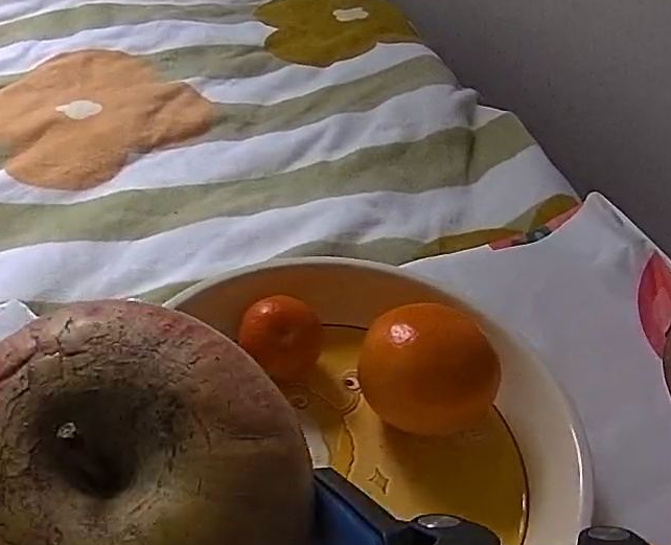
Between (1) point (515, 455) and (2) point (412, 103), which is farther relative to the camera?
(2) point (412, 103)

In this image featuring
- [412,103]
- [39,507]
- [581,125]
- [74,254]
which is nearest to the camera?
[39,507]

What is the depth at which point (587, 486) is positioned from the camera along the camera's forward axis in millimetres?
298

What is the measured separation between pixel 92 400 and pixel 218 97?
0.813m

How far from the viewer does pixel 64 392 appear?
0.123m

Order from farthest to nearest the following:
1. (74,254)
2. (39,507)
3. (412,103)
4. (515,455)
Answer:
(412,103)
(74,254)
(515,455)
(39,507)

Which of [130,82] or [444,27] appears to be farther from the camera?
[444,27]

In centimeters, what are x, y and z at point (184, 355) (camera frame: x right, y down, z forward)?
(-2.6, 1.4, 13.2)

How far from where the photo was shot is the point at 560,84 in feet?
3.498

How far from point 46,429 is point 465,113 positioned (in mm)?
820

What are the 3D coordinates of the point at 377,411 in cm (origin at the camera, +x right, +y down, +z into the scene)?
(1.9, 5.7, 32.5)

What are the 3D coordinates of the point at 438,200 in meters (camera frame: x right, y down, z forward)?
(0.106, -0.072, 0.789)

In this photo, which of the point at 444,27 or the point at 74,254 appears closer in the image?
the point at 74,254

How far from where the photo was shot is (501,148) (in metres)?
0.844

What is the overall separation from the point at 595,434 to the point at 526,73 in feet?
2.805

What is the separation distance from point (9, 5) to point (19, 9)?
1.9 centimetres

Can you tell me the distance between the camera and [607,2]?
3.095 feet

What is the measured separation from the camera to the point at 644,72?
926 millimetres

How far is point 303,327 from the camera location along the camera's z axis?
1.112ft

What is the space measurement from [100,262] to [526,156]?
0.459 metres

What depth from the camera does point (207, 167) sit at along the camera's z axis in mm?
793

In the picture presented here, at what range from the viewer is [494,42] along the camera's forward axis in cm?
115.8

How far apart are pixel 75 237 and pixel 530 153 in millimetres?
483
